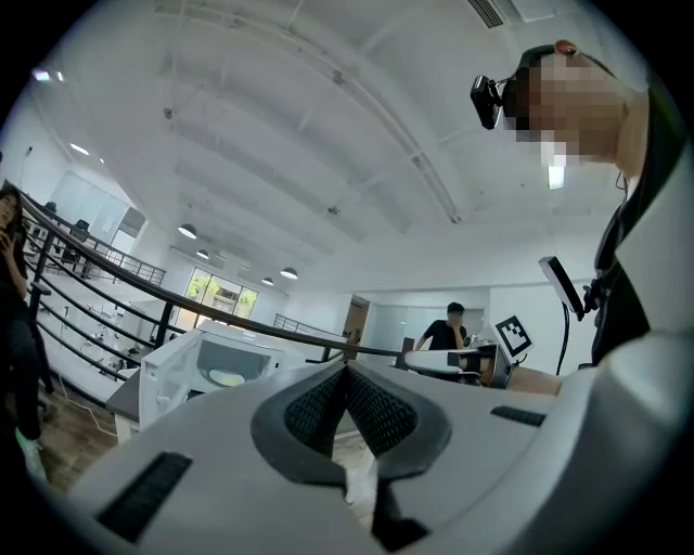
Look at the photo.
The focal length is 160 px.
Prompt: I want to know how far the spot at (401, 332) is from the camera.
Response: About 5.21 m.

Prompt: Does the spot at (468, 243) sit beyond the 5 m mark from the camera? Yes or no?
Response: No.

Prompt: How far away does the microwave at (211, 370) sit from the point where this was shot?
Response: About 0.57 m.

Prompt: What distance separates the spot at (283, 180) from the camera?
Response: About 3.35 m.

